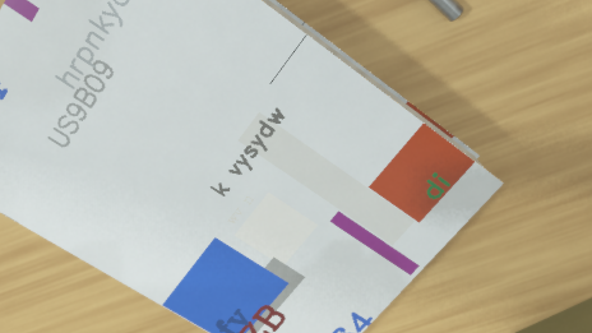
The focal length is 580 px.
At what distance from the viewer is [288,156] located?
226 millimetres

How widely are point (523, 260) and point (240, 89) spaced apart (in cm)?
16.5

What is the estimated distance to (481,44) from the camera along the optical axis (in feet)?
0.796

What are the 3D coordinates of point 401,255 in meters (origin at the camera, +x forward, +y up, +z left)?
(0.243, -0.037, -0.044)

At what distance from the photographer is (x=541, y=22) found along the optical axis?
0.786 feet

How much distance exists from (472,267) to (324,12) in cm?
14.2

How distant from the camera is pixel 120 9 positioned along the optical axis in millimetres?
204

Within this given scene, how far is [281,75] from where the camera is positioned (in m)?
0.214

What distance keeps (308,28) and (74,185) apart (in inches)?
4.44

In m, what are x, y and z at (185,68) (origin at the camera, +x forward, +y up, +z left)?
(0.212, 0.036, 0.040)

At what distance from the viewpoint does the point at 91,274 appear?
0.923 feet

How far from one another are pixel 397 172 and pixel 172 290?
0.107m

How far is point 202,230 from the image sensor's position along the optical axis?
237 mm

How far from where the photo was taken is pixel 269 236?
23.9 cm
